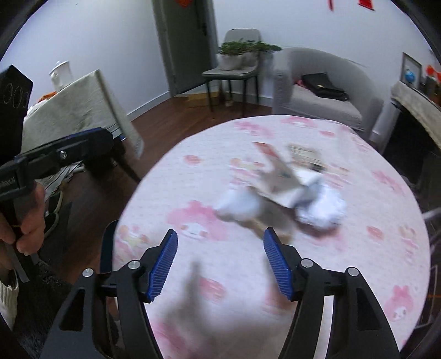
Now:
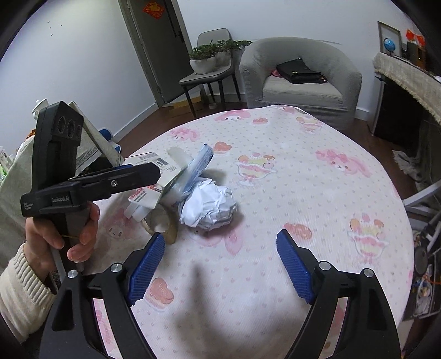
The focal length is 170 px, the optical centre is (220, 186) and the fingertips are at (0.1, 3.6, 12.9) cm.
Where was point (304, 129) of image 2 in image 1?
[359, 149]
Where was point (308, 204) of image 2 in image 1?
[376, 213]
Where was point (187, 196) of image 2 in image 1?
[315, 197]
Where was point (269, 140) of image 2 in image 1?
[339, 153]
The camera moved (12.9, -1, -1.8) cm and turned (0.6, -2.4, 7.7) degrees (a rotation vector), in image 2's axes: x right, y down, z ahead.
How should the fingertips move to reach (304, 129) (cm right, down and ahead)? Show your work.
Same point in image 1: (359, 149)
Lens distortion: too large to triangulate
Depth ≈ 24.8 cm
Right of the camera ≈ 14.1 cm
Down from the camera ≈ -9.6 cm
Offset = (right, down, depth) - fingertips = (14.1, -9.6, 24.8) - (0.1, 3.6, 12.9) = (14.0, -13.2, 11.9) cm
Between the fingers? no
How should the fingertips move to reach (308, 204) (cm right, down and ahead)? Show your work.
Same point in image 1: (376, 213)
Lens distortion: too large to triangulate
Depth ≈ 16.2 cm
Right of the camera ≈ 9.4 cm
Down from the camera ≈ 1.9 cm
Offset = (right, down, depth) - fingertips = (9.4, 1.9, 16.2) - (0.1, 3.6, 12.9) = (9.3, -1.7, 3.3) cm
Between the fingers? no
